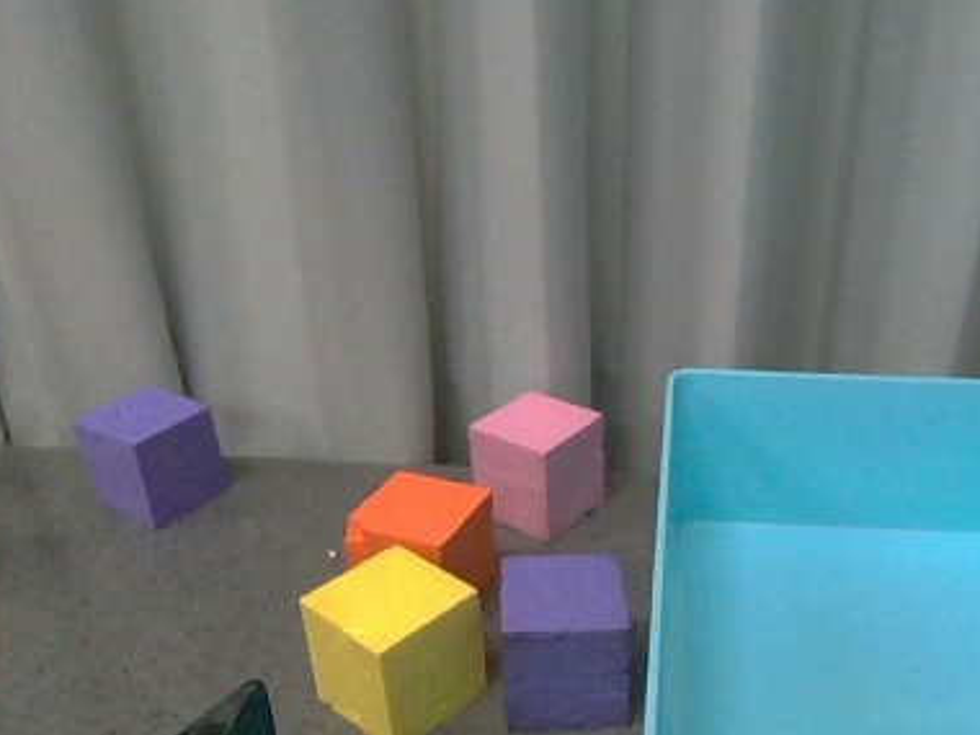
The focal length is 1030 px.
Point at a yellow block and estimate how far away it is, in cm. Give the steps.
Location: (393, 633)
Endpoints: (346, 572), (448, 718)
Apparent span = sqrt((448 - 346)^2 + (718 - 572)^2) = 178 px
True span ≈ 8.4 cm
Depth = focal length * true span / apparent span = 1030 * 8.4 / 178 = 48.6 cm
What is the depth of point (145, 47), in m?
0.611
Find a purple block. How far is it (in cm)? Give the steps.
Location: (153, 455)
Endpoints: (132, 393), (175, 520)
Apparent span = sqrt((175 - 132)^2 + (520 - 393)^2) = 134 px
True span ≈ 8.8 cm
Depth = focal length * true span / apparent span = 1030 * 8.8 / 134 = 67.6 cm
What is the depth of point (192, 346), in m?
0.708
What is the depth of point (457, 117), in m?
0.623
